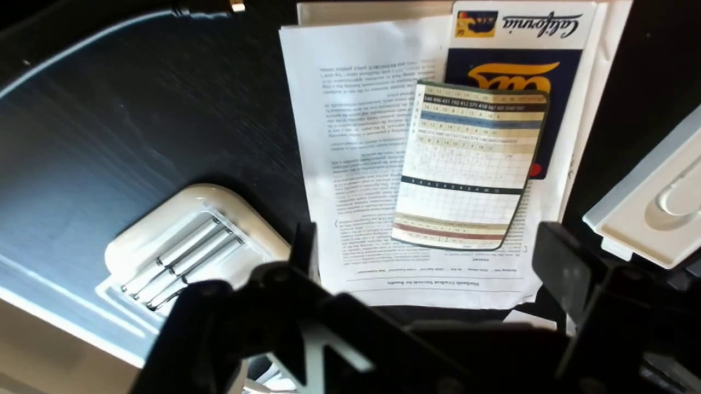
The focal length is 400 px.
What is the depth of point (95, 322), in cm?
47.3
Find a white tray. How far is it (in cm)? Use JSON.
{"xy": [657, 219], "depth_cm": 33.2}
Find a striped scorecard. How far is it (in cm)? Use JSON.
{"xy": [465, 164], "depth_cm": 31.9}
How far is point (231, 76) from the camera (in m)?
0.300
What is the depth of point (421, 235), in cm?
36.3
